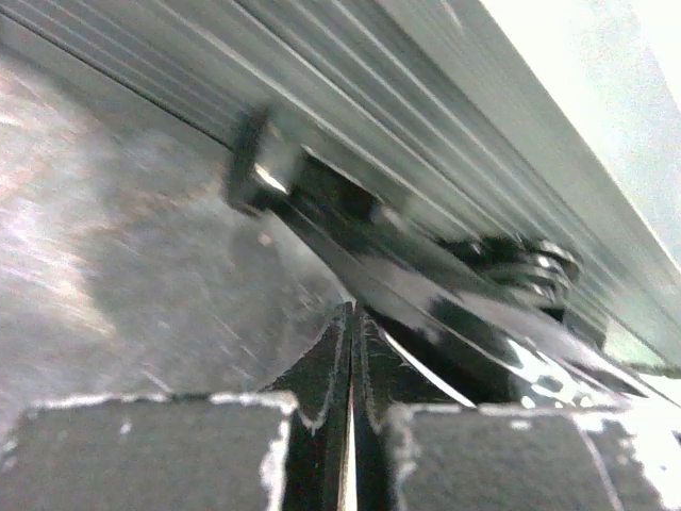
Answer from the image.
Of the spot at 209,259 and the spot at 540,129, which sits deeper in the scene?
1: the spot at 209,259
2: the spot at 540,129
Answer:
1
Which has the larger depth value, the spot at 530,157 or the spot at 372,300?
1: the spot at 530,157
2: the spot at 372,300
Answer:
2
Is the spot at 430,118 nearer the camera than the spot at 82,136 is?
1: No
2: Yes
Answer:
2
